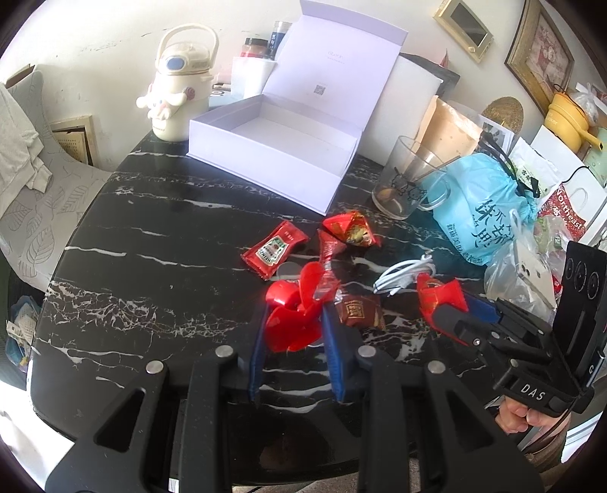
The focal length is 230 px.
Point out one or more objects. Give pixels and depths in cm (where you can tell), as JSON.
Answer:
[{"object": "glass mug", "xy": [405, 182]}, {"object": "white cartoon kettle", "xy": [178, 95], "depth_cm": 23.5}, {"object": "blue plastic bag", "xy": [489, 212], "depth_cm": 26.0}, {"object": "brown candy", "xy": [358, 311]}, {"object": "red plastic fan blade", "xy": [293, 328], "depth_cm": 10.4}, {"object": "ketchup sachet", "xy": [275, 250], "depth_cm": 23.0}]

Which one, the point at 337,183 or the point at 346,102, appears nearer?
the point at 337,183

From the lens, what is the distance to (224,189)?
278mm

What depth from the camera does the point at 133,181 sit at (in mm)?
245

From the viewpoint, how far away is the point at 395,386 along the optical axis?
56 mm

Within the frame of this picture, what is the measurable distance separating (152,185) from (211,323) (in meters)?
0.195

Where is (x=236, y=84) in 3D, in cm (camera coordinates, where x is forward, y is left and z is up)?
(44.1, 13.8, 37.4)

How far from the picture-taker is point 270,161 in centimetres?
27.0

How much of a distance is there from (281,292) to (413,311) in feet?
0.656

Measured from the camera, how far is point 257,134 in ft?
1.281

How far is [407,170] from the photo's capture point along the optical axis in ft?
0.898

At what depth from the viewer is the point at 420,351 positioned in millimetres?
206

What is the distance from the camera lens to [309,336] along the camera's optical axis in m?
0.111

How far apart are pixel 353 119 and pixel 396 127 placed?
92mm

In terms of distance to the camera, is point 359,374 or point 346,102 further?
point 346,102

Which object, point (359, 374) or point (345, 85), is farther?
point (345, 85)

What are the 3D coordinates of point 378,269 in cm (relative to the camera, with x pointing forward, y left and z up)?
(26.4, -9.8, -3.1)

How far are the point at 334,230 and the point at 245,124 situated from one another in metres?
0.298
